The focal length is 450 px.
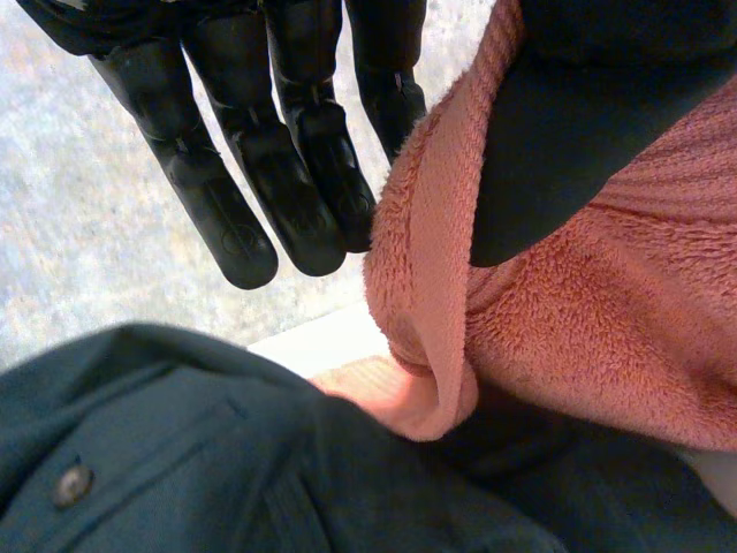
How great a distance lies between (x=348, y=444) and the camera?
0.547 ft

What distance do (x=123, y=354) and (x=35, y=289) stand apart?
42.0 cm

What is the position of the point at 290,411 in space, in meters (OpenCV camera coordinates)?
(-0.032, 0.053, 0.183)

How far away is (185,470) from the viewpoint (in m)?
0.169

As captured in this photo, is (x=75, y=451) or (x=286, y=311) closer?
(x=75, y=451)

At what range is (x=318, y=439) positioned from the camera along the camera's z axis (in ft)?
0.558

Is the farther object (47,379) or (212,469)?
(47,379)

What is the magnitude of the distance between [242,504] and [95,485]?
0.064 metres

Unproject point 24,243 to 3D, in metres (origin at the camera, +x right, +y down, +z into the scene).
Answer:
(-0.406, -0.043, 0.528)

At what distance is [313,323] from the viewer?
23.97 inches

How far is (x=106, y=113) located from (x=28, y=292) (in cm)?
23.2

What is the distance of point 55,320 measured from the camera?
545 millimetres

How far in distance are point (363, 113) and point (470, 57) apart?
0.584 feet

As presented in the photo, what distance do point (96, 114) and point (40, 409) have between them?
44.9 cm

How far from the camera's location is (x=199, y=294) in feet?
1.911

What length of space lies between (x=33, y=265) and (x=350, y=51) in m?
0.473

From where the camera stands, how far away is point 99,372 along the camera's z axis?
217 mm

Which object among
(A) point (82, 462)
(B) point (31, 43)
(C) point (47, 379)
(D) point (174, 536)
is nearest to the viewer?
(D) point (174, 536)

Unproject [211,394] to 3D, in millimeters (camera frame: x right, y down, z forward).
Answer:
(-69, 50, 196)

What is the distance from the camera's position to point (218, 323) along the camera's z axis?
23.33 inches

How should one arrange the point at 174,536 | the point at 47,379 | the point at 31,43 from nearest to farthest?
the point at 174,536
the point at 47,379
the point at 31,43

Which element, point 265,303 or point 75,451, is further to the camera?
point 265,303

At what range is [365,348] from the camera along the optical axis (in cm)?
43.6
